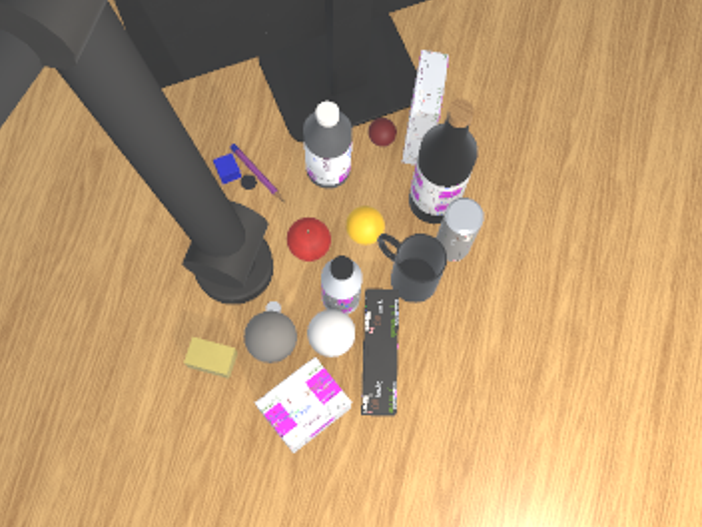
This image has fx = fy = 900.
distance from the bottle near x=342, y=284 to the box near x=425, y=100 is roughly 1 ft
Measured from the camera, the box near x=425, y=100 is 4 ft away.
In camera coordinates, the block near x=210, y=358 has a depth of 4 ft.
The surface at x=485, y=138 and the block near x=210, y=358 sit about 2 ft from each other.
